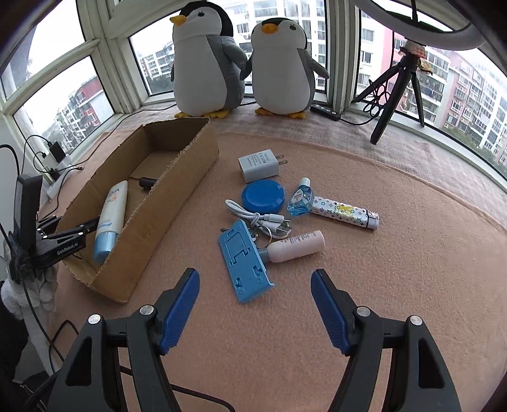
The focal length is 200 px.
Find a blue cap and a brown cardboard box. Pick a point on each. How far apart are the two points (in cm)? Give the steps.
Blue cap: at (263, 196), depth ≈ 22.0 cm
Brown cardboard box: at (178, 157), depth ≈ 19.7 cm
Gap across the image ≈ 10.3 cm
Depth gap = 22.0 − 19.7 = 2.3 cm
Distance = √(gap across the image² + depth gap²) = √(10.3² + 2.3²) = 10.6 cm
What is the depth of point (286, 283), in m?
0.176
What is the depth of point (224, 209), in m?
0.233
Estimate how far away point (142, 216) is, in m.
0.171
